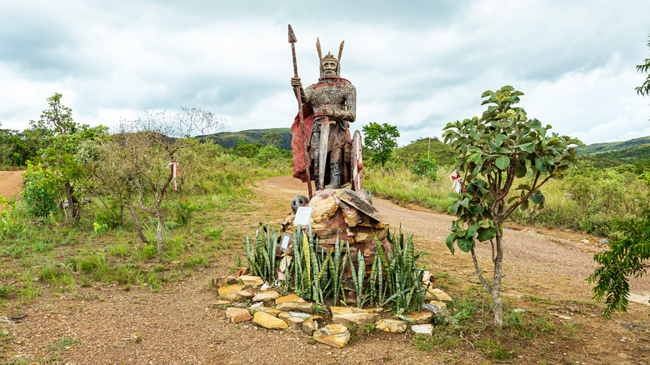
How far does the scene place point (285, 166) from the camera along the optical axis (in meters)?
23.9

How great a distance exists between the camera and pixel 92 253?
5023 mm

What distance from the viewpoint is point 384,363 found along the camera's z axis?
263 centimetres

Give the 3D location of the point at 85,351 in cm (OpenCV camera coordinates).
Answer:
(-179, 126, 270)

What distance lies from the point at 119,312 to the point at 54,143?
19.0ft

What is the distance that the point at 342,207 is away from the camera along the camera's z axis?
12.5ft

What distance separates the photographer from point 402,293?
3361mm

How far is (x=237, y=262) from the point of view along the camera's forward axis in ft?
16.2

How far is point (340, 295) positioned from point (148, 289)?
7.24 feet

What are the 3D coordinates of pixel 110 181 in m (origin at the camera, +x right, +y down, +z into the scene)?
(-3.83, -0.02, 6.46)

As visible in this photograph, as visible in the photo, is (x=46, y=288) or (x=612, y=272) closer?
(x=612, y=272)

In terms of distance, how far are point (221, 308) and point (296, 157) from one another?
91.5 inches

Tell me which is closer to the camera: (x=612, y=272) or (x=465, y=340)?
(x=612, y=272)

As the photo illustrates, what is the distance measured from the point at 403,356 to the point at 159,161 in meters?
5.59

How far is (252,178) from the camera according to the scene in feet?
58.1

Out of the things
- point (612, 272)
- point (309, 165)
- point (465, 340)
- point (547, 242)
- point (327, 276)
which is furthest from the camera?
point (547, 242)

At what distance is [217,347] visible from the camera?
2867 mm

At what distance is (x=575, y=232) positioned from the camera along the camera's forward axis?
25.2 ft

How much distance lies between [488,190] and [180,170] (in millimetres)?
5123

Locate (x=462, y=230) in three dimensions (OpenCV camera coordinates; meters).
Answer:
(1.04, 0.36, 2.74)

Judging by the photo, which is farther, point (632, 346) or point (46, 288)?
point (46, 288)

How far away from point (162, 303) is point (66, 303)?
0.88 metres

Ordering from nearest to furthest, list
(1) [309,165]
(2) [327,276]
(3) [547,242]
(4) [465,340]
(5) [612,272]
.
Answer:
(5) [612,272]
(4) [465,340]
(2) [327,276]
(1) [309,165]
(3) [547,242]
